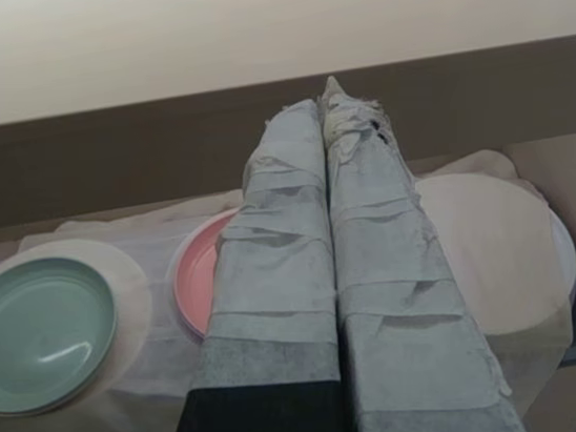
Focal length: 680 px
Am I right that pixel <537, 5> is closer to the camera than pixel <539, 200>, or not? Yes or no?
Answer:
yes
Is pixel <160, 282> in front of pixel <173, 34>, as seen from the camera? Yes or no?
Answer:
no
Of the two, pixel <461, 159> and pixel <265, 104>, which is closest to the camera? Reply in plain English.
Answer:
Of pixel <461, 159> and pixel <265, 104>, nearest the camera position is pixel <265, 104>.
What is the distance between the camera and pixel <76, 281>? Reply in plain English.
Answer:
From where the picture was taken, pixel <76, 281> is about 81.2 centimetres away.
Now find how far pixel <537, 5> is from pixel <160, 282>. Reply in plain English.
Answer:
Straight-line distance, pixel <160, 282> to pixel <537, 5>: 54.6 centimetres.
